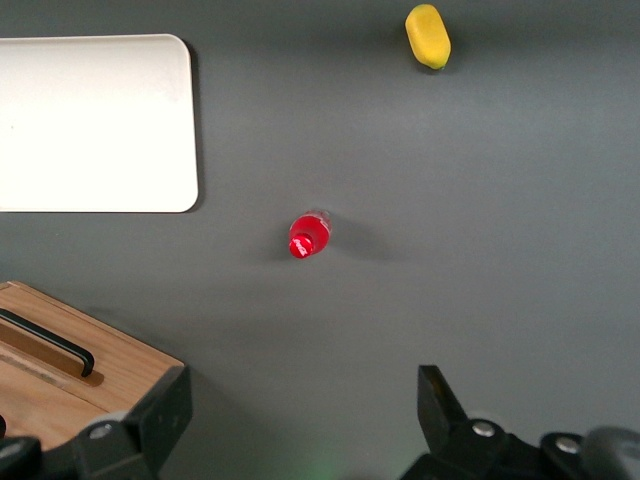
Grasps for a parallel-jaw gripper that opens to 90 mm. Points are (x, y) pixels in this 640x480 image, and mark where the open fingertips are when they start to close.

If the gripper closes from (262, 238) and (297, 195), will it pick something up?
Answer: No

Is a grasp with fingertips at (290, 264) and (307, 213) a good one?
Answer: Yes

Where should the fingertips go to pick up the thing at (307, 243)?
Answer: [[305, 213], [307, 266]]

